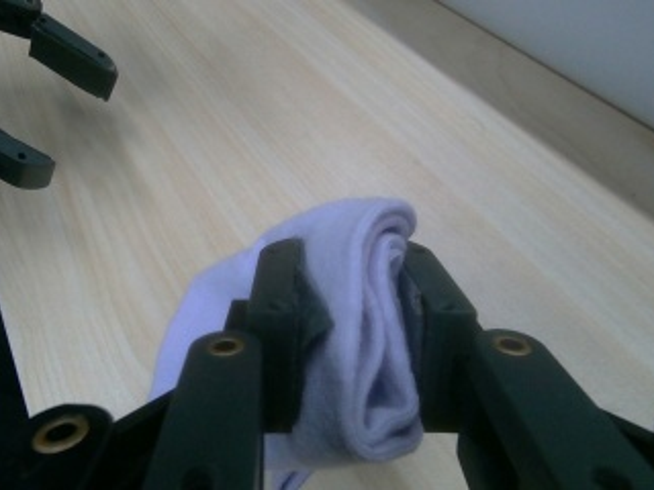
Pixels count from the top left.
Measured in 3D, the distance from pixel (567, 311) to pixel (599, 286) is 1.4 cm.
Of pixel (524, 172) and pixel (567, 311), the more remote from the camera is pixel (524, 172).
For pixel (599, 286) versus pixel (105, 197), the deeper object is pixel (105, 197).
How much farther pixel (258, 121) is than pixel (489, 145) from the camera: 2.9 cm.
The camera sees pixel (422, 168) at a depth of 18.9 cm.
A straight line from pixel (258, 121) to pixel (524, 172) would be 12.2 cm long.
